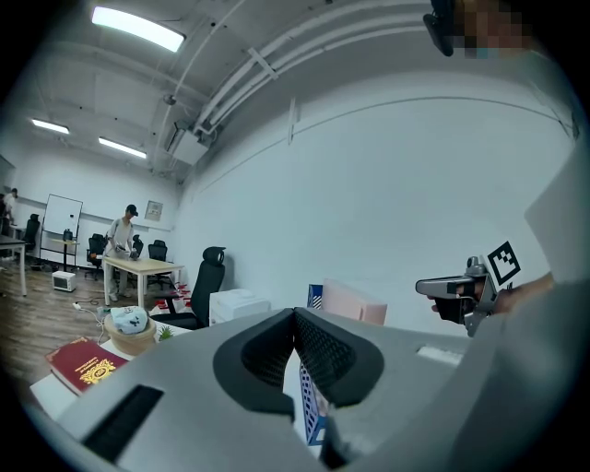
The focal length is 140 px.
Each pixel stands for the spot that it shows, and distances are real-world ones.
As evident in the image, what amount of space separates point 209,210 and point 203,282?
112.9 centimetres

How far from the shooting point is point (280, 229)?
0.959m

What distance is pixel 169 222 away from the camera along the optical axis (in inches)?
143.83

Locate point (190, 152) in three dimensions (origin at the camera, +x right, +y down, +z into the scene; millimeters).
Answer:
(-2052, -1662, 2135)

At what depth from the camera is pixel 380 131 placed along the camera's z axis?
24.84 inches

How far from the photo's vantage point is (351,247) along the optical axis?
0.665 meters

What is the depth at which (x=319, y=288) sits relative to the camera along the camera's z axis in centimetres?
40.4

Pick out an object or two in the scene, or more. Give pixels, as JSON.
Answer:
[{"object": "folder", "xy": [355, 301]}]

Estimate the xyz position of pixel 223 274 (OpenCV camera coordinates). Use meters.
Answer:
(-0.567, 0.302, 1.031)

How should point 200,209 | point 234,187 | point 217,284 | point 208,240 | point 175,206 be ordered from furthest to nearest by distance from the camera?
1. point 175,206
2. point 200,209
3. point 208,240
4. point 234,187
5. point 217,284

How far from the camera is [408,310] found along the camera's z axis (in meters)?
0.463

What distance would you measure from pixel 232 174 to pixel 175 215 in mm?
3849

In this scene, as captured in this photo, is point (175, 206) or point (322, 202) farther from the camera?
point (175, 206)

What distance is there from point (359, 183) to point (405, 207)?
0.261m

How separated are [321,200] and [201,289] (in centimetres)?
128.9

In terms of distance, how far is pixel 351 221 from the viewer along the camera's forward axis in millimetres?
684

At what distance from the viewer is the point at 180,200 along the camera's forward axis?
12.326 feet

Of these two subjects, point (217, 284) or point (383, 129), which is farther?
point (217, 284)
